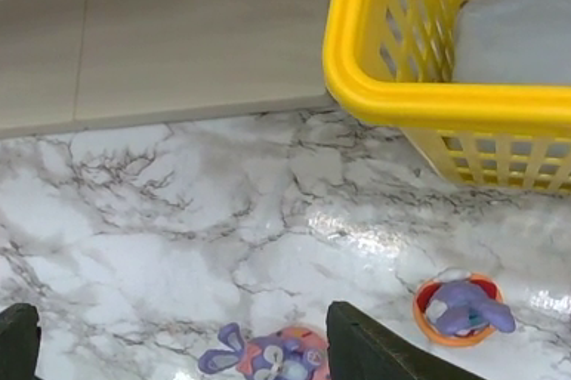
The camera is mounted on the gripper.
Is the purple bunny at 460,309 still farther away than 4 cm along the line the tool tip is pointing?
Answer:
Yes.
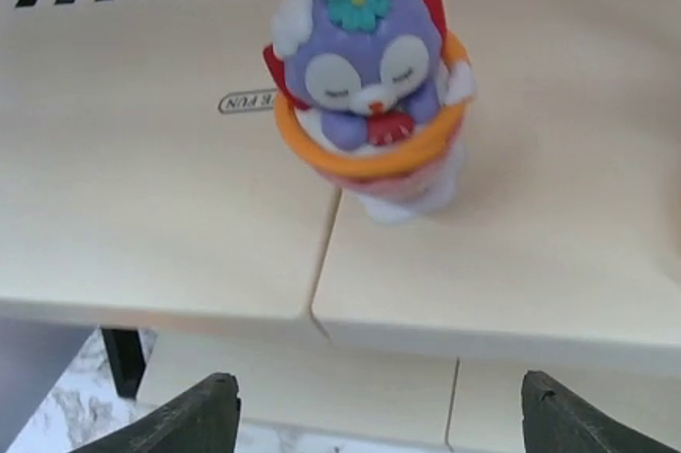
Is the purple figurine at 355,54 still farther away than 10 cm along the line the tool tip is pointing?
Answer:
No.
